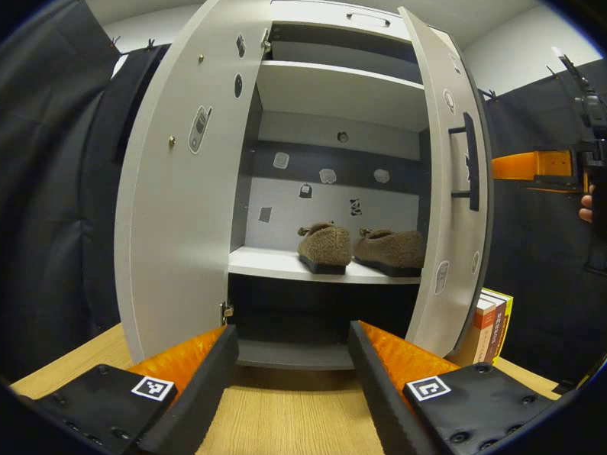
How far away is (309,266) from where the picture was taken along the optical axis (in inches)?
16.96

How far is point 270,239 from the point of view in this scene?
0.676 m

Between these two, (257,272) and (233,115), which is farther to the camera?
(257,272)

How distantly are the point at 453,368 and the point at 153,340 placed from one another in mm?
206

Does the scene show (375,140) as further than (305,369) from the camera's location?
Yes

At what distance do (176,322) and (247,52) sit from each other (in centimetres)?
44.4

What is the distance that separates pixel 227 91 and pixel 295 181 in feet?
1.353

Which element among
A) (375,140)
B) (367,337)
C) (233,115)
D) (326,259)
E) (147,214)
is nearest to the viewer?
(367,337)

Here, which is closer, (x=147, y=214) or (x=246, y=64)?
(x=147, y=214)

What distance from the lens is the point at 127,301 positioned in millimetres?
128

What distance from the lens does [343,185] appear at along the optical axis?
26.50 inches

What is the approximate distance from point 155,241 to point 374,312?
2.331 ft

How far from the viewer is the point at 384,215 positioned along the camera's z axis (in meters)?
0.690

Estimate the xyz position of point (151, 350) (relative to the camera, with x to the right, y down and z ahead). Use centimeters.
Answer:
(-12.0, 11.5, 14.5)

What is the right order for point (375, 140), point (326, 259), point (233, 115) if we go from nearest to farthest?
point (233, 115)
point (326, 259)
point (375, 140)

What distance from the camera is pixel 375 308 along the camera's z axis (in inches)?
28.04

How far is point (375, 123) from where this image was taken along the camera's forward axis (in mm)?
659

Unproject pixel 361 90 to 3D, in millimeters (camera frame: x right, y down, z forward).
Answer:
(143, -370, 487)

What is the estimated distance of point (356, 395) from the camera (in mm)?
433

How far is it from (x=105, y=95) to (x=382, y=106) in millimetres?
1081

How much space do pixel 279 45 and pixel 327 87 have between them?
9.19 inches

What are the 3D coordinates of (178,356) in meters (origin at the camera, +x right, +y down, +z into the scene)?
(-0.061, 0.074, 0.094)

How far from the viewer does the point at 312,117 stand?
64.7 centimetres
